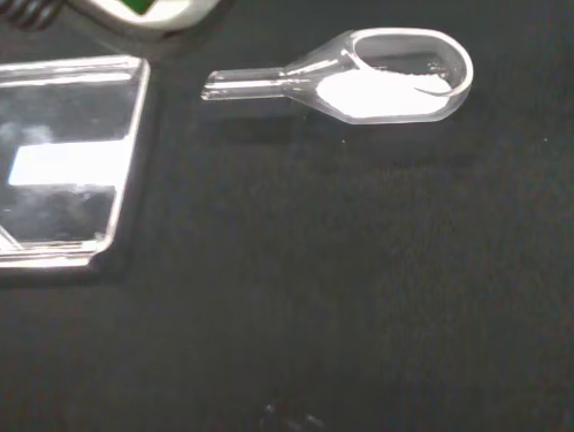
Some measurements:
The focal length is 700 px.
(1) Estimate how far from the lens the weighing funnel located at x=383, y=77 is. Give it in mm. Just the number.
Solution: 269
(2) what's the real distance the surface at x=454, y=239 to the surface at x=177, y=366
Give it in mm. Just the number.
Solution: 105
